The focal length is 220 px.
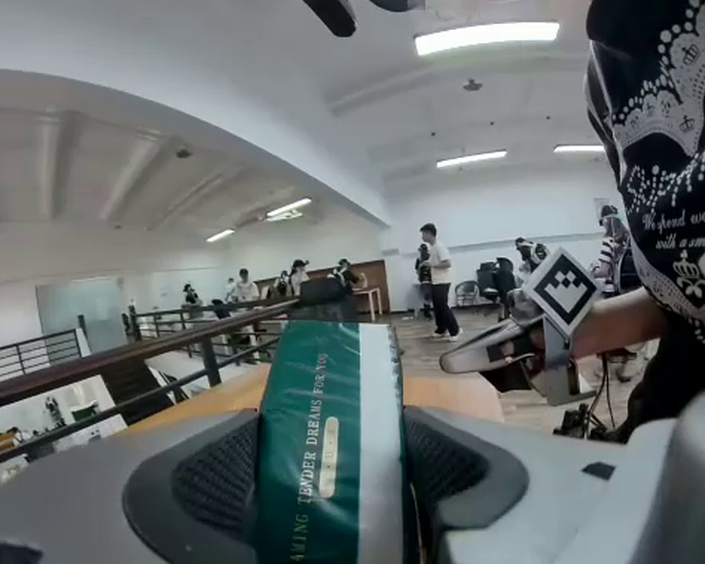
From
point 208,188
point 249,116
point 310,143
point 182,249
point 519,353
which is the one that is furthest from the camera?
point 182,249

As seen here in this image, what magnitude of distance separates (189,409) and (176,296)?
19.603 feet

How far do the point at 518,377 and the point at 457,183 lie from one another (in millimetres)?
5266

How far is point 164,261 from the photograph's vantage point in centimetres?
476.7

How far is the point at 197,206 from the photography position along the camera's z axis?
436.3cm

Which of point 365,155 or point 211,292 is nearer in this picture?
point 365,155

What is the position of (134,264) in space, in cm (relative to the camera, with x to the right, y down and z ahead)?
(-538.5, -57.0, 413.6)

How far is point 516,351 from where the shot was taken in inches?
7.91

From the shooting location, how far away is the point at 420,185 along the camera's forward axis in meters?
4.807

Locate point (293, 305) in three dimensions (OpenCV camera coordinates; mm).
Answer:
(-374, 150, 1387)

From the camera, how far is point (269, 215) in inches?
182.56

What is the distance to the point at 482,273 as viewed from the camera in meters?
4.560

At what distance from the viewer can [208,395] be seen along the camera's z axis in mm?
671

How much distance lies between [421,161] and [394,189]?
88.4 centimetres

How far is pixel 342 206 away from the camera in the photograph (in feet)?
10.098

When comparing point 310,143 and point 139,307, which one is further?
point 139,307

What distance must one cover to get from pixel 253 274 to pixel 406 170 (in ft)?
15.577

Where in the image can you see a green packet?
(329,476)
